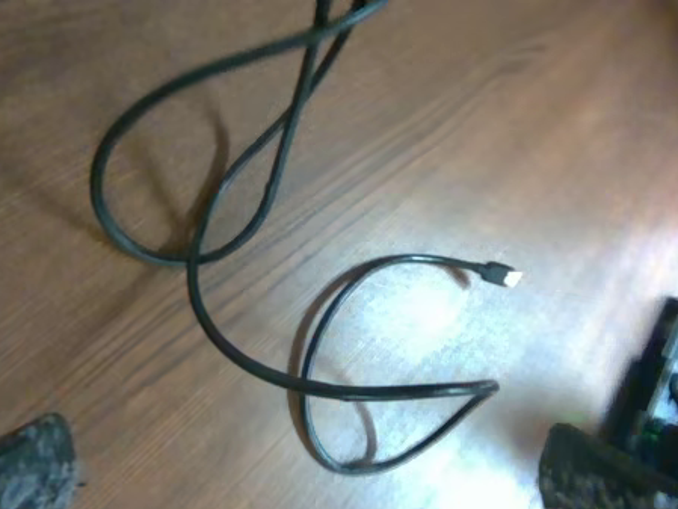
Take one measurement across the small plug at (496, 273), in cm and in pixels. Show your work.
Real size ≈ 3.2 cm
Edges: (480, 268), (519, 281)
Size in the image = √((519 - 480)² + (281 - 268)²) = 41 px
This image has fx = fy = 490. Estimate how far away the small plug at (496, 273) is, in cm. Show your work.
Distance from the camera = focal length · real size / size in the image = 490 · 3.2 / 41 = 38.2 cm
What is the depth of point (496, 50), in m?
0.420
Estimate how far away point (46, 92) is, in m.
0.228
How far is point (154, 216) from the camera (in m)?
0.250
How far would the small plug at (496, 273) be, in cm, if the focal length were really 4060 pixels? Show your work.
Distance from the camera = focal length · real size / size in the image = 4060 · 3.2 / 41 = 316.9 cm
